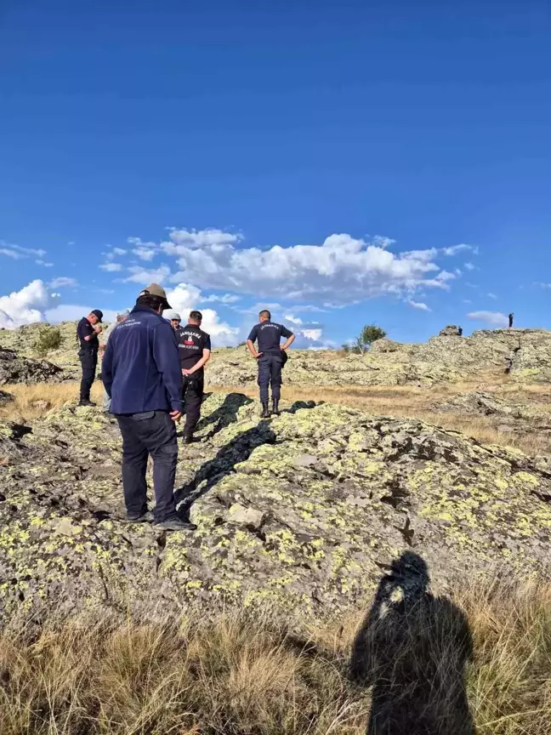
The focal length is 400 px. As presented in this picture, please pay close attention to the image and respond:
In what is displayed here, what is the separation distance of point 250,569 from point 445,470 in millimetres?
3654

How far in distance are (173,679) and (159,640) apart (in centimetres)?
43

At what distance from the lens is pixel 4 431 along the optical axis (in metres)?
7.10

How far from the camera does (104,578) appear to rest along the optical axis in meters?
3.71

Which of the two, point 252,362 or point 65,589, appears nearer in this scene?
point 65,589

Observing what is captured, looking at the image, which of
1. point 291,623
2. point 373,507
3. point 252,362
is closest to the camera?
point 291,623

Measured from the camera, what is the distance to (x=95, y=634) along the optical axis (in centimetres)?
312

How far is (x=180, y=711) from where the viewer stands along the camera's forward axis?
2.43 meters

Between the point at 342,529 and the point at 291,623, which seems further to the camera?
the point at 342,529

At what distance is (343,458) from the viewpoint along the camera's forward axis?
6668 mm

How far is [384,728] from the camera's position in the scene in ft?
8.47

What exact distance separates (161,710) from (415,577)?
291cm

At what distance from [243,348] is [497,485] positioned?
47415 millimetres

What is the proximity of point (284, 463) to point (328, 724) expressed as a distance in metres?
3.97

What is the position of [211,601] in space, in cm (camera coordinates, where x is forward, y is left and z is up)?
(364, 58, -211)

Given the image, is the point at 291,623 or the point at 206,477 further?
the point at 206,477

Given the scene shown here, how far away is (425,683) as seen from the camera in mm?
2965

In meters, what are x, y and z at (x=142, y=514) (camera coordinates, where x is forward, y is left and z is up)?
(4.71, 1.56, -1.72)

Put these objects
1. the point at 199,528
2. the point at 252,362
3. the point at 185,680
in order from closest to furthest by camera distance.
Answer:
the point at 185,680 < the point at 199,528 < the point at 252,362

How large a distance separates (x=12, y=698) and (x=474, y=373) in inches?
1665

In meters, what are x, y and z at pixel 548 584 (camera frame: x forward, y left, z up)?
(4.32, -2.93, -2.32)

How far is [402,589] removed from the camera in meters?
4.12

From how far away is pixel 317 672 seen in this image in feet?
9.51
